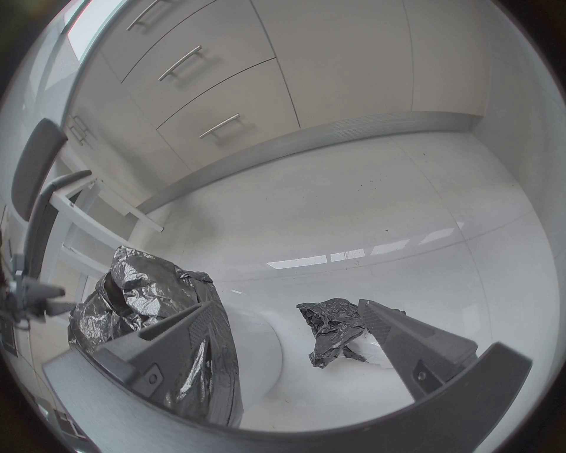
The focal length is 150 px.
1. What's farther from the viewpoint: pixel (288, 218) or pixel (188, 234)? Tell me briefly.
Pixel (188, 234) is deeper.
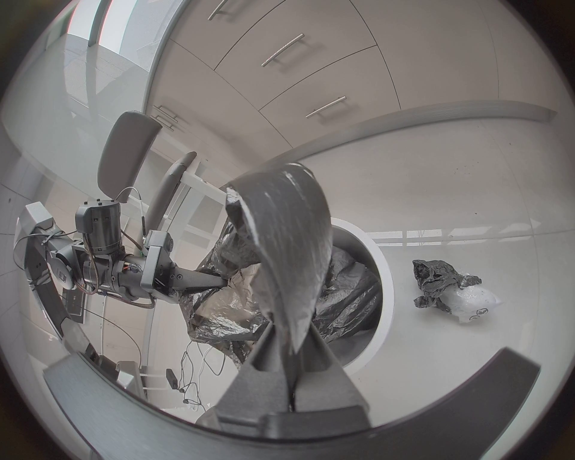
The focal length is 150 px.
2. What's farther from the viewpoint: pixel (181, 147) or pixel (239, 146)? Tell me briefly.
Pixel (239, 146) is deeper.
